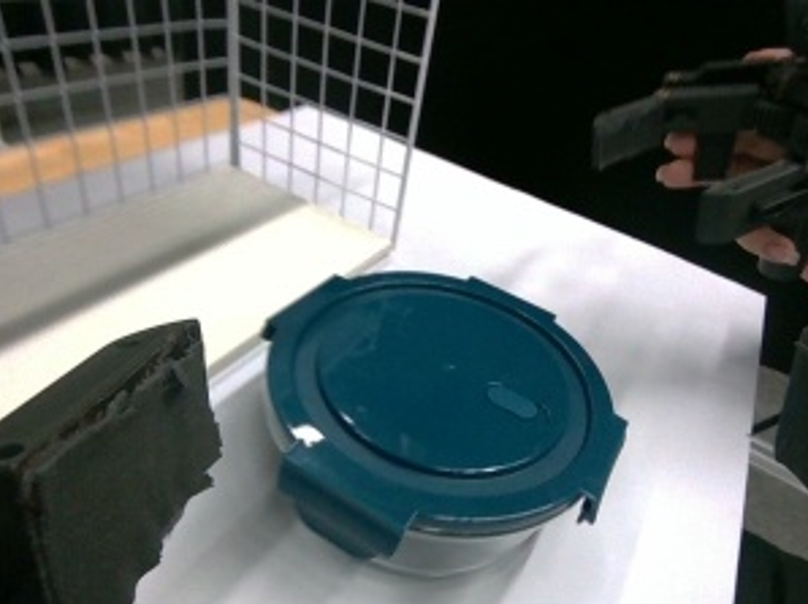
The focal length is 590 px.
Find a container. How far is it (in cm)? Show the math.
Position in the image: (440, 394)
Edge pixels: (276, 440), (610, 401)
Span in the image = √((610 − 276)² + (440 − 401)²) = 336 px
True span ≈ 14.0 cm
Distance = focal length × true span ÷ span in the image = 590 × 14.0 ÷ 336 = 24.6 cm
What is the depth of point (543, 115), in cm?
83.7
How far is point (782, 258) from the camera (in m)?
0.318
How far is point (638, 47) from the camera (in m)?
0.741
